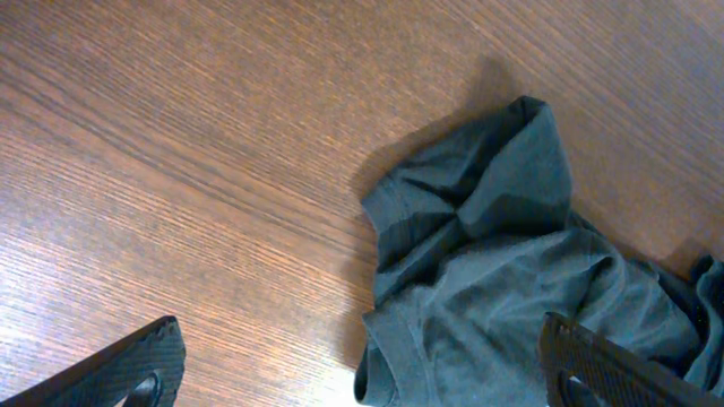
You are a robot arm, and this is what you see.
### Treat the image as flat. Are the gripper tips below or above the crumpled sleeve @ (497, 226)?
below

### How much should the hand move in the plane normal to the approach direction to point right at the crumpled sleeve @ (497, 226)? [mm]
91 mm right, 51 mm down

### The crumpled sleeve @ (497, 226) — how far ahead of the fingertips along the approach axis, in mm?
roughly 146 mm

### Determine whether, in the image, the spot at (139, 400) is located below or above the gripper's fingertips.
below

